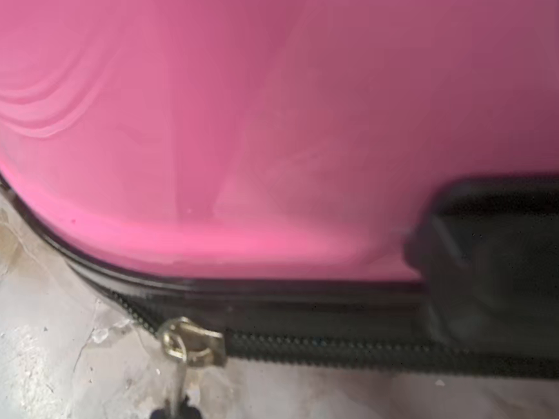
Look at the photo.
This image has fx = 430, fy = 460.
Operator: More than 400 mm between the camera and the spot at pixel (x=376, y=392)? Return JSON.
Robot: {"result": false}
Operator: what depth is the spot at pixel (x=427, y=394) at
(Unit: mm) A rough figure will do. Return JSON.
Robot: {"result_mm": 204}
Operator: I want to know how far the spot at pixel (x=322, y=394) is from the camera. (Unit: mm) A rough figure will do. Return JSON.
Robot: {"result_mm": 201}
